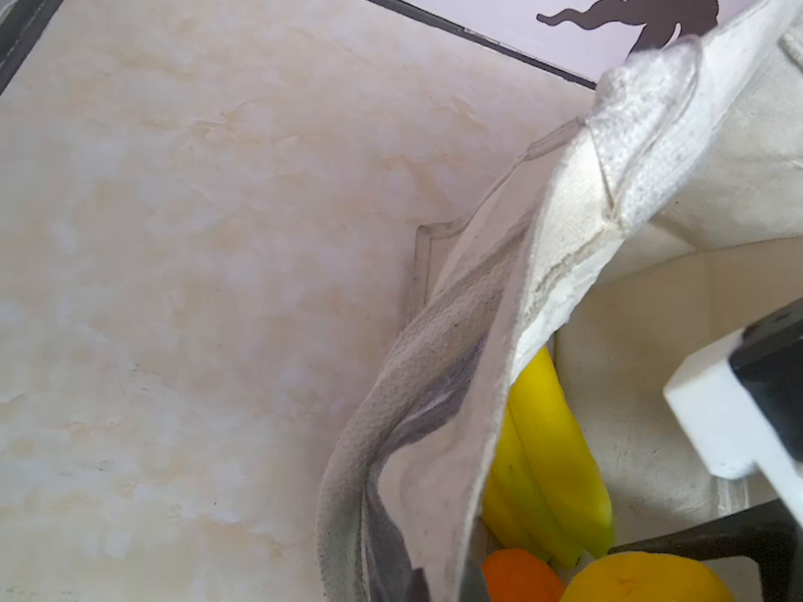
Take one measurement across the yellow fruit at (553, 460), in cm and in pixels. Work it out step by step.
True size ≈ 3.7 cm
Opposite edges: (531, 470), (588, 445)
Size in the image = √((588 - 531)² + (470 - 445)²) = 62 px
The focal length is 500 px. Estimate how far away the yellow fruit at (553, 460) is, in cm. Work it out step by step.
Depth = focal length · true size / size in the image = 500 · 3.7 / 62 = 29.8 cm
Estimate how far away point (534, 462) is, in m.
0.31
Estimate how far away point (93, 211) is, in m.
0.35
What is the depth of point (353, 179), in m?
0.43
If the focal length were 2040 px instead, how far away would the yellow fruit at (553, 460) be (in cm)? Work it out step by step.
Depth = focal length · true size / size in the image = 2040 · 3.7 / 62 = 121.7 cm
